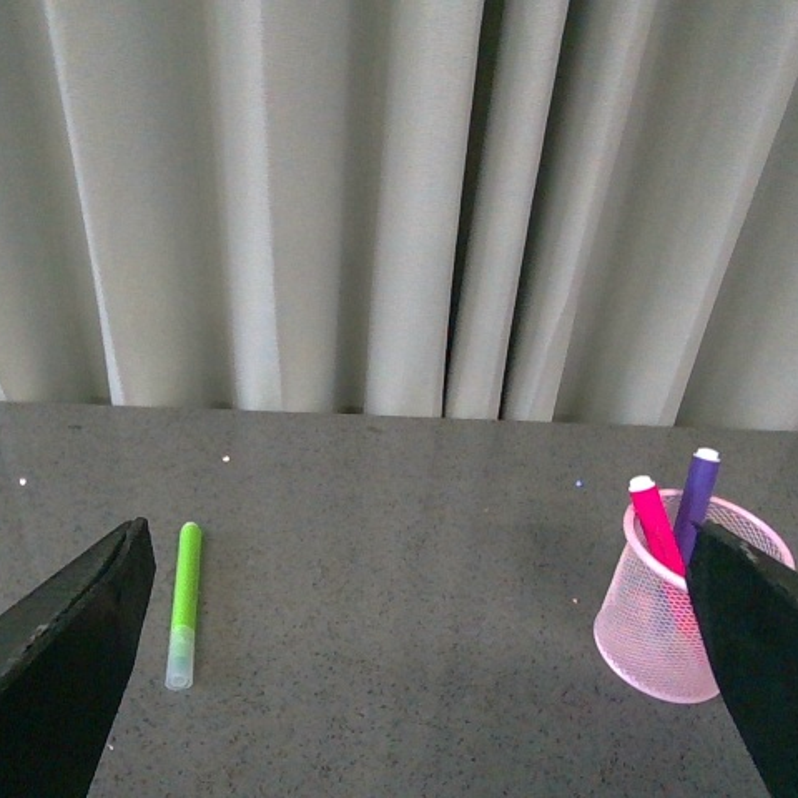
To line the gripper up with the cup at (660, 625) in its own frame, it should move 16.6 cm right and 22.5 cm down.
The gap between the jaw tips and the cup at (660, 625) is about 33.5 cm.
